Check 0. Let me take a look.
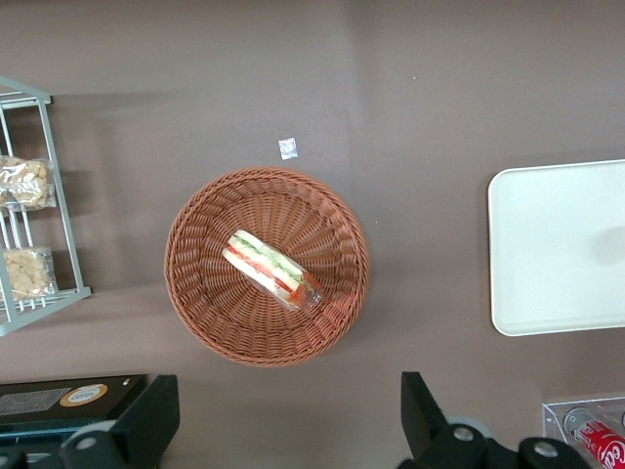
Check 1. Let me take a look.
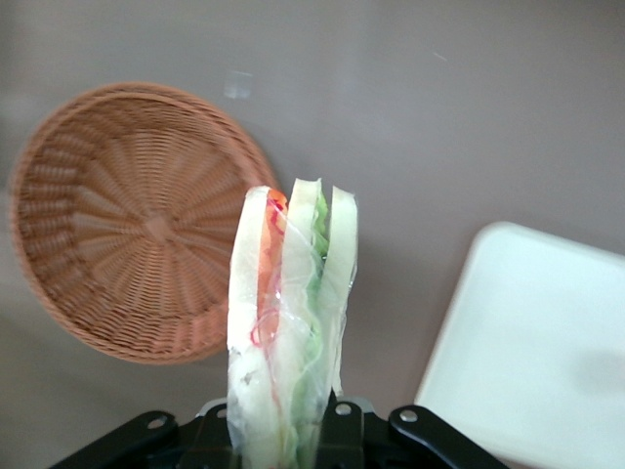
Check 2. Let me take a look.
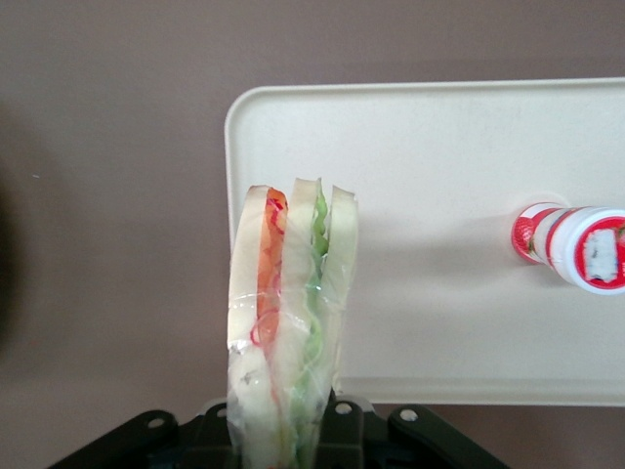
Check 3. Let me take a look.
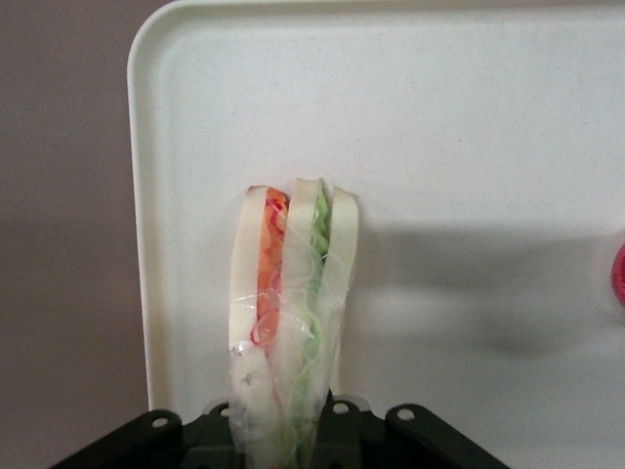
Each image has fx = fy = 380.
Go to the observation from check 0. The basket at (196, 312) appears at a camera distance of 57 cm.
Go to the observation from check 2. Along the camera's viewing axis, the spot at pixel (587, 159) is 30 cm out.
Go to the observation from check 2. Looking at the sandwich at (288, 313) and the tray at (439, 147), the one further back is the tray.
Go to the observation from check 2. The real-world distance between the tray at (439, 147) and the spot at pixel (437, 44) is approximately 8 cm.
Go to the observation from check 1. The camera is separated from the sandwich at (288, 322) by 12 cm.
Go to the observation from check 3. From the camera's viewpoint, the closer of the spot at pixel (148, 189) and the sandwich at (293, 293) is the sandwich at (293, 293).
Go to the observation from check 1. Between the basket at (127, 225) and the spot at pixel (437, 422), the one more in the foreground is the spot at pixel (437, 422).
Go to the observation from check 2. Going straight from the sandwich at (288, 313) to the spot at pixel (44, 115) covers 32 cm.
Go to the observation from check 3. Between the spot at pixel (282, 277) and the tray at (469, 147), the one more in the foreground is the spot at pixel (282, 277).
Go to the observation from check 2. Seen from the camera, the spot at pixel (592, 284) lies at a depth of 22 cm.
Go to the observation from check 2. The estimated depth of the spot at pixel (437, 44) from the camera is 29 cm.
